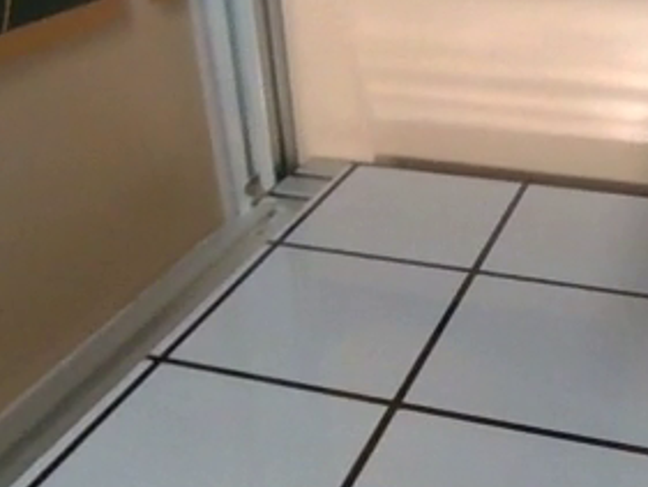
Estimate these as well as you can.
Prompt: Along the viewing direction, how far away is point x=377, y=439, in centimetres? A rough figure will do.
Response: 32 centimetres.

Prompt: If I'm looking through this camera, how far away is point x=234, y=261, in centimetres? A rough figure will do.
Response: 45 centimetres.

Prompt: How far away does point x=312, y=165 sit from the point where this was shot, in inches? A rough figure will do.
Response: Point x=312, y=165 sits about 22 inches away.

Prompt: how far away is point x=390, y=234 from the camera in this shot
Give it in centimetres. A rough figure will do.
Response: Maybe 45 centimetres.

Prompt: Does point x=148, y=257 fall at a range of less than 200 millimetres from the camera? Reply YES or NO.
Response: NO.

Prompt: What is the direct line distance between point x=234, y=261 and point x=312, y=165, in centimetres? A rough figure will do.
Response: I'd say 14 centimetres.

